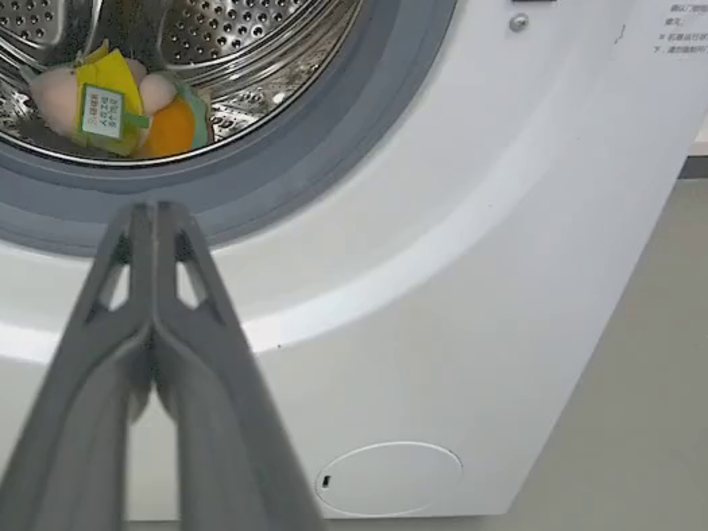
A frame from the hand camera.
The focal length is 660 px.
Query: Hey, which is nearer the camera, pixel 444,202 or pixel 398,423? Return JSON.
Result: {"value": "pixel 444,202"}
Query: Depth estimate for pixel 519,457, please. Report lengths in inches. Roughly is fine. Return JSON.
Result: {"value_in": 23}
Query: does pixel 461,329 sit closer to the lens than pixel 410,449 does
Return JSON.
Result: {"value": true}
